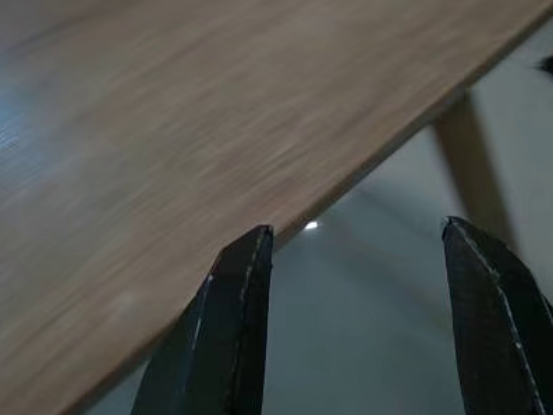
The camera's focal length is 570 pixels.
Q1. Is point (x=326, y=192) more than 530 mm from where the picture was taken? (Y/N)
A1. N

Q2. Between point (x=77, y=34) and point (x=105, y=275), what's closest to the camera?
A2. Point (x=105, y=275)

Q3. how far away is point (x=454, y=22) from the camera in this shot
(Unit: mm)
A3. 289 mm

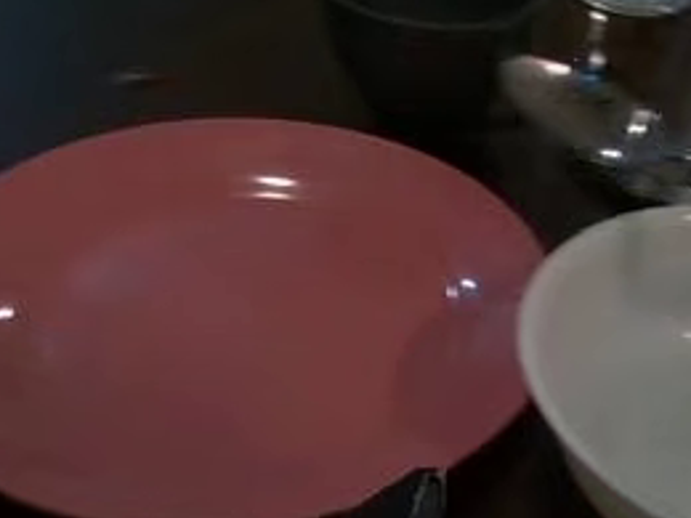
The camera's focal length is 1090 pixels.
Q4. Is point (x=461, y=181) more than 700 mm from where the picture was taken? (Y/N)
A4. N

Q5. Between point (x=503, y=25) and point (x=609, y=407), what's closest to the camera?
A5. Point (x=609, y=407)

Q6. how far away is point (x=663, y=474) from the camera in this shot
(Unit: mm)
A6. 316 mm

